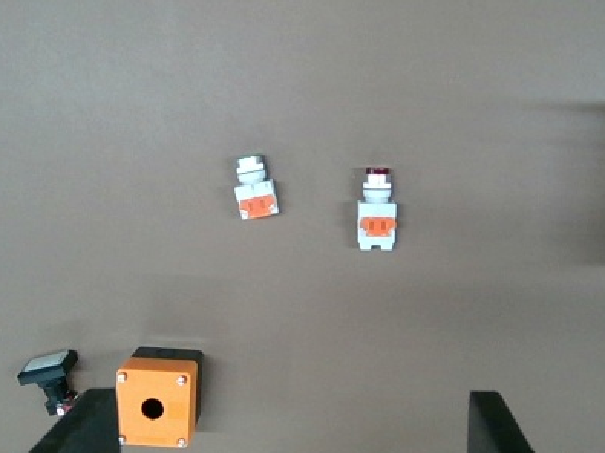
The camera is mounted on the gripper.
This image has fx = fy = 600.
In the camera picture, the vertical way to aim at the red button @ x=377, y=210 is up.
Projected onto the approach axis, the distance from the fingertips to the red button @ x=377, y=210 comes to 42.9 cm.
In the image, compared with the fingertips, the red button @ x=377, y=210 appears higher.
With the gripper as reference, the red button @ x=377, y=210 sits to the right.
